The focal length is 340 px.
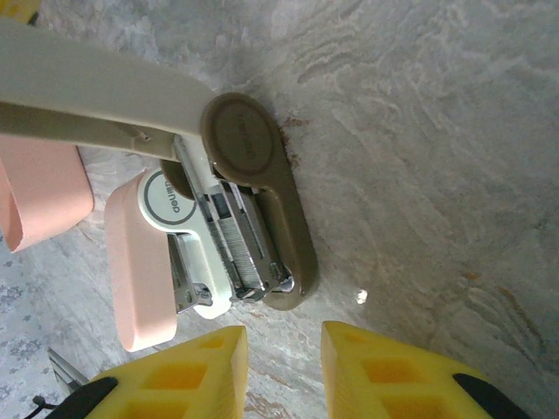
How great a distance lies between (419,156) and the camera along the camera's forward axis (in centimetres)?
7.4

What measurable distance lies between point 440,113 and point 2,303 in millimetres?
853

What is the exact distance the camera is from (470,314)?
2.96 inches

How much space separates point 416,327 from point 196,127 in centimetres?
7.5

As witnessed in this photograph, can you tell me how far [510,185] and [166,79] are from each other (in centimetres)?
7.8

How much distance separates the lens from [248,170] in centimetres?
9.1

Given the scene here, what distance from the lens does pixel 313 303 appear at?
0.360 ft

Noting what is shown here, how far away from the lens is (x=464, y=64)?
64mm

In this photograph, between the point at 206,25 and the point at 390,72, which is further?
the point at 206,25

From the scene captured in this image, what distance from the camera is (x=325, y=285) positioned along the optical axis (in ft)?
0.341

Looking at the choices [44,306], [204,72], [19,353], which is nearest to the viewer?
[204,72]

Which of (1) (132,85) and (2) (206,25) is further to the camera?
(2) (206,25)

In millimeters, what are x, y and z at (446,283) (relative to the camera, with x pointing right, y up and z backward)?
(38, -17, -77)

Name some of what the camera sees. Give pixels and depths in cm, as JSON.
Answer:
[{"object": "metallic channel", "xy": [238, 237], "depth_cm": 10.1}, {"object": "stapler", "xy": [217, 236], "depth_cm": 10.5}]

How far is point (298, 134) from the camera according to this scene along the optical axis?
0.096 meters

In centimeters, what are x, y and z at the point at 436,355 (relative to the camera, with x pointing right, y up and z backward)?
(3.2, -3.0, -7.0)

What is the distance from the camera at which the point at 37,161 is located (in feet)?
0.697
